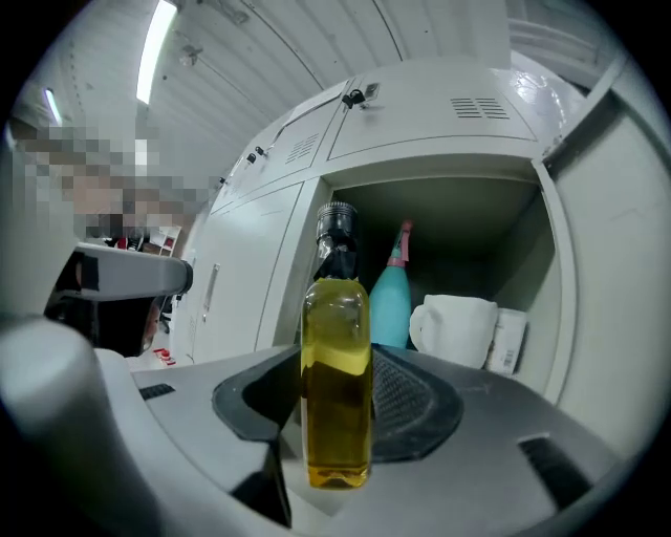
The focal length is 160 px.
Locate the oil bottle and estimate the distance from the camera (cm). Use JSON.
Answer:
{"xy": [337, 357], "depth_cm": 8.8}

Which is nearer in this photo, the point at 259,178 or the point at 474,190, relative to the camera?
the point at 474,190

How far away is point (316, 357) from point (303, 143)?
1.172 ft

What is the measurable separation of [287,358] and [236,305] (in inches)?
7.59

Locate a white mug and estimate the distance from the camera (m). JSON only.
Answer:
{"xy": [457, 325], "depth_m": 0.145}

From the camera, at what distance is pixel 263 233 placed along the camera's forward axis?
229mm

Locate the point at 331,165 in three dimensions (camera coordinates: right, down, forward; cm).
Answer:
(-0.8, -13.8, 19.4)

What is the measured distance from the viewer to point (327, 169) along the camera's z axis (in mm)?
195

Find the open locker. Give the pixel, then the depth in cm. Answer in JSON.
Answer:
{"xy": [446, 187], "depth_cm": 15.3}

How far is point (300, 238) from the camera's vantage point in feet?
0.597

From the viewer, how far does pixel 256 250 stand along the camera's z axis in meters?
0.227

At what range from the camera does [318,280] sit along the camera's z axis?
0.335 feet

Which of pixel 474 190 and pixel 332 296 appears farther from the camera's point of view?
pixel 474 190

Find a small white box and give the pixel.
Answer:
(511, 341)

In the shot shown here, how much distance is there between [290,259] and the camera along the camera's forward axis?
0.179m

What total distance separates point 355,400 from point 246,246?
26.3 cm

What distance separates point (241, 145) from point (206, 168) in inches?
51.85

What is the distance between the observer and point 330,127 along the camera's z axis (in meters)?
0.236

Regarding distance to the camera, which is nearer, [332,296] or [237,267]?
[332,296]

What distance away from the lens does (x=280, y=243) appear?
19.8 centimetres

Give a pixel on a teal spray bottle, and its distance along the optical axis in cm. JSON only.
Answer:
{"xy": [390, 303], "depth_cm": 22.9}

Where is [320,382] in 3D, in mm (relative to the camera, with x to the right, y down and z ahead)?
(-11, 73, 87)
